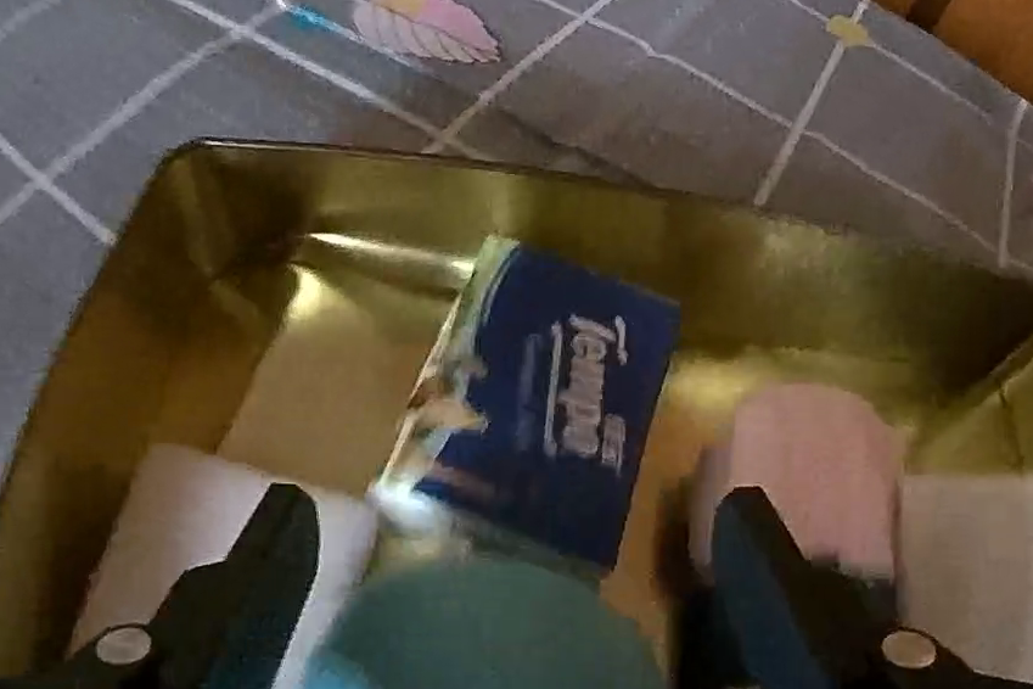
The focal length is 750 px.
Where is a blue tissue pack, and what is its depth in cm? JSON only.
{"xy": [529, 414], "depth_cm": 16.1}
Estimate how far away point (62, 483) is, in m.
0.138
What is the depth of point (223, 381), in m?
0.197
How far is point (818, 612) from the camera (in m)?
0.080
